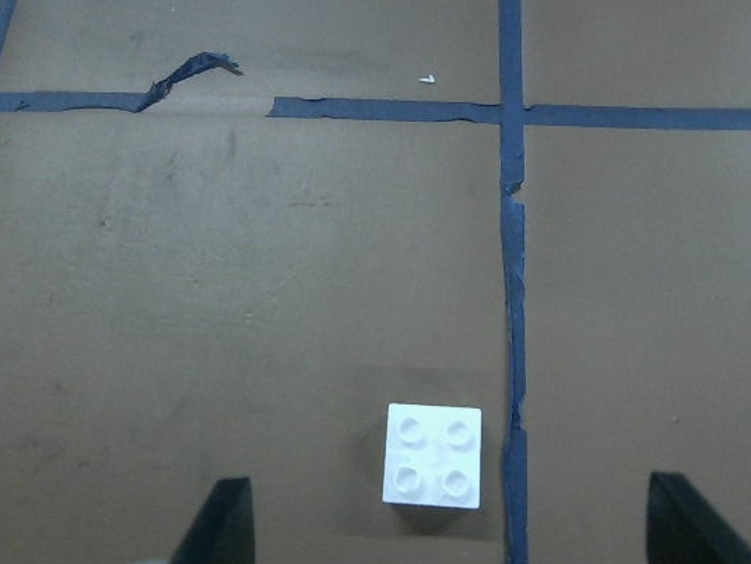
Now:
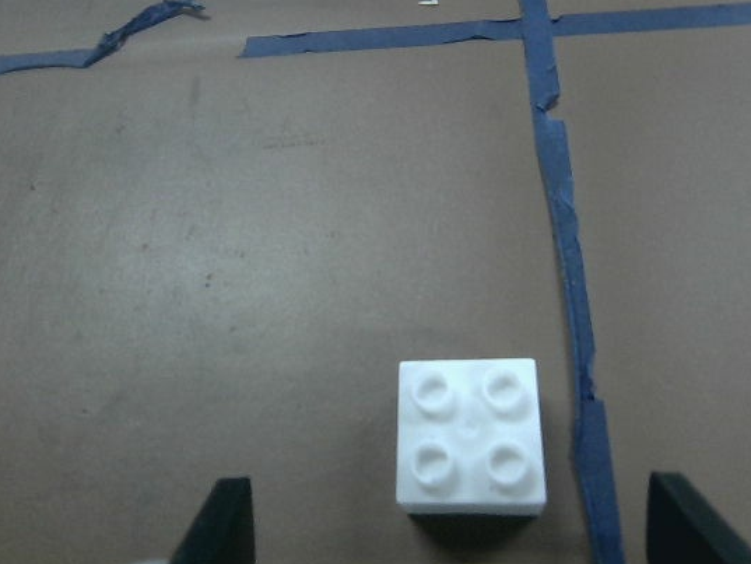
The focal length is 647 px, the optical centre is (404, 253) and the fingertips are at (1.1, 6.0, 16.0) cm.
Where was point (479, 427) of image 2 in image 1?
[439, 455]
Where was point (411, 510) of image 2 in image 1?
[392, 503]
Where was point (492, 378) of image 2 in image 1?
[451, 422]
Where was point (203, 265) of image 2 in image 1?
[242, 302]
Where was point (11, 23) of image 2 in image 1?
[68, 57]
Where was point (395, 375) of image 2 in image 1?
[384, 406]
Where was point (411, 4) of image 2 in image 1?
[412, 80]
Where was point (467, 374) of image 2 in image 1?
[434, 417]
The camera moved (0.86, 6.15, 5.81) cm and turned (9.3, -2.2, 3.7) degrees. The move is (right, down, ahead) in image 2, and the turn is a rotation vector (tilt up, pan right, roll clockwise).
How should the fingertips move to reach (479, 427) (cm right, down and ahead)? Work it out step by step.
In image 1: (439, 455)
Lens distortion: small
With the camera's turn undone = (439, 455) rotated by (-9.3, 2.2, -3.7) degrees = (485, 575)
Shift in y = 575 - 427 = 148 px
Pixels from centre = 575 - 253 = 322 px
Depth = (focal length · move down - pixels from centre · move ahead) / shift = (647 · 6.15 - 322 · 5.81) / 148 = (3979.05 - 1870.82) / 148 = 2108.23 / 148 = 14.2 cm
Right of the camera = (x - centre x) · depth / focal length = (479 - 404) · 14.2 / 647 = 1.6 cm
Down from the camera = (y - centre y) · depth / focal length = (427 - 253) · 14.2 / 647 = 3.8 cm
Offset = (right, down, depth) - fingertips = (1.6, 3.8, 14.2) - (1.1, 6.0, 16.0) = (0.5, -2.2, -1.8) cm
If I closed now, would that point be between the fingertips? no
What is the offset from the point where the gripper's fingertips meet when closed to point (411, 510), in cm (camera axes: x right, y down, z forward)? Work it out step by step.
In image 1: (392, 503)
Lens distortion: small
With the camera's turn undone = (392, 503) rotated by (-9.3, 2.2, -3.7) degrees = (438, 633)
Shift in y = 633 - 510 = 123 px
Pixels from centre = 633 - 253 = 380 px
Depth = (focal length · move down - pixels from centre · move ahead) / shift = (647 · 6.15 - 380 · 5.81) / 123 = (3979.05 - 2207.8) / 123 = 1771.25 / 123 = 14.4 cm
Right of the camera = (x - centre x) · depth / focal length = (411 - 404) · 14.4 / 647 = 0.2 cm
Down from the camera = (y - centre y) · depth / focal length = (510 - 253) · 14.4 / 647 = 5.7 cm
Offset = (right, down, depth) - fingertips = (0.2, 5.7, 14.4) - (1.1, 6.0, 16.0) = (-0.9, -0.3, -1.6) cm
If I closed now, would that point be between the fingertips? yes
